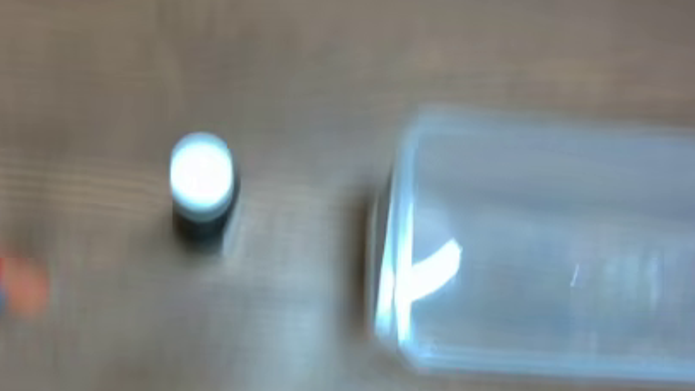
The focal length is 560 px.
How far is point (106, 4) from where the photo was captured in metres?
0.397

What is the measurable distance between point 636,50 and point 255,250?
0.348 metres

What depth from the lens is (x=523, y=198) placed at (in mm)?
413

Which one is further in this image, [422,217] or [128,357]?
[422,217]

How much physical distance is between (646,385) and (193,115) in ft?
1.203

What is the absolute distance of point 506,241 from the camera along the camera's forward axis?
15.76 inches

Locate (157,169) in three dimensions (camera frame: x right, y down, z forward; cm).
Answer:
(-12.8, -1.7, 36.8)

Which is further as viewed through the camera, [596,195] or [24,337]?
[596,195]

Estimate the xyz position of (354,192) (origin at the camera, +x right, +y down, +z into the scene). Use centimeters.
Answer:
(0.4, -0.2, 39.0)

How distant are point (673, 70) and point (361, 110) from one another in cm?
26.4

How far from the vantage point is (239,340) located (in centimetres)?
34.5

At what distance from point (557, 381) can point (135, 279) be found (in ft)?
0.951

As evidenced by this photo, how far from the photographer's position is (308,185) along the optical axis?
385 mm

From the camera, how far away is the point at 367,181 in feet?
1.292

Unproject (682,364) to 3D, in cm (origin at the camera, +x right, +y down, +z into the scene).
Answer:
(23.7, 12.1, 39.8)

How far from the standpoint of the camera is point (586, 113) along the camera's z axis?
1.460 ft

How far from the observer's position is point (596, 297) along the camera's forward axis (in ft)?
1.315

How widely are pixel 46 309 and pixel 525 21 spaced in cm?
40.8

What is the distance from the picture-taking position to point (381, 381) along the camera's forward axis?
13.97 inches

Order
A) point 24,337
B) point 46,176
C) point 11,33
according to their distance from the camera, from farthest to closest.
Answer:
point 11,33 → point 46,176 → point 24,337

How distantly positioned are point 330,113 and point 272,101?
42 mm

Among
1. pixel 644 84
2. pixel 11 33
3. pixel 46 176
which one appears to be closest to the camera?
pixel 46 176
